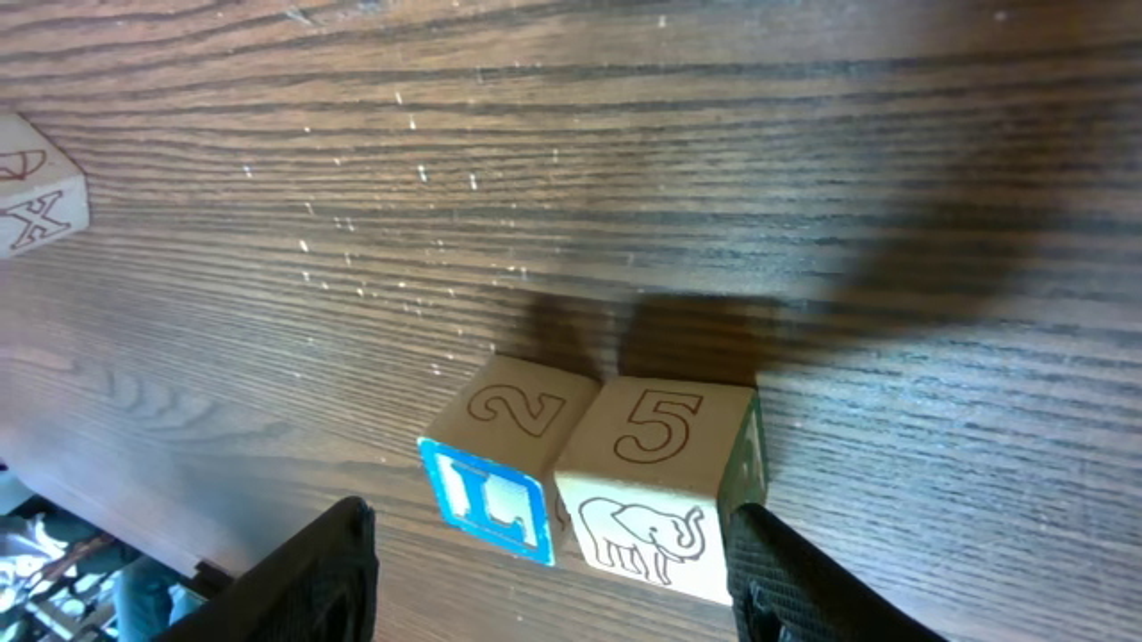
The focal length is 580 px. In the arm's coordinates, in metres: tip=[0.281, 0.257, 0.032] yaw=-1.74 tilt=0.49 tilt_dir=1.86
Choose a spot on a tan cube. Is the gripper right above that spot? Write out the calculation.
Tan cube: pixel (664, 455)
Going straight down, the gripper lands at: (597, 472)
Offset right in the image ≈ 0.010 m
Offset up in the image ≈ 0.005 m
Image right, in the arm's axes = (cos(yaw), sin(yaw)) = (cos(-1.74), sin(-1.74)) = (-0.168, -0.986)
Image up, in the arm's axes = (-sin(yaw), cos(yaw)) = (0.986, -0.168)
Move = offset right * image right + offset up * image up = 0.010 * (-0.168, -0.986) + 0.005 * (0.986, -0.168) = (0.003, -0.011) m
New position = tip + move = (0.281, 0.257) + (0.003, -0.011) = (0.284, 0.246) m
Distance to move = sqrt(0.003^2 + (-0.011)^2) = 0.011 m
Lined up (within 0.02 m)? 0.011 < 0.02, so yes
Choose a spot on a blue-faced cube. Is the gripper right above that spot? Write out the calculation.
Blue-faced cube: pixel (496, 436)
Going straight down, the gripper lands at: (597, 472)
Offset right in the image ≈ -0.024 m
Offset up in the image ≈ -0.006 m (measured parallel to the ground, though from here the point appears above the landing spot)
Image right, in the arm's axes = (cos(yaw), sin(yaw)) = (cos(-1.74), sin(-1.74)) = (-0.168, -0.986)
Image up, in the arm's axes = (-sin(yaw), cos(yaw)) = (0.986, -0.168)
Move = offset right * image right + offset up * image up = -0.024 * (-0.168, -0.986) + (-0.006) * (0.986, -0.168) = (-0.002, 0.025) m
New position = tip + move = (0.281, 0.257) + (-0.002, 0.025) = (0.279, 0.282) m
Distance to move = sqrt((-0.002)^2 + 0.025^2) = 0.025 m
Lined up (within 0.02 m)? 0.025 >= 0.02, so no
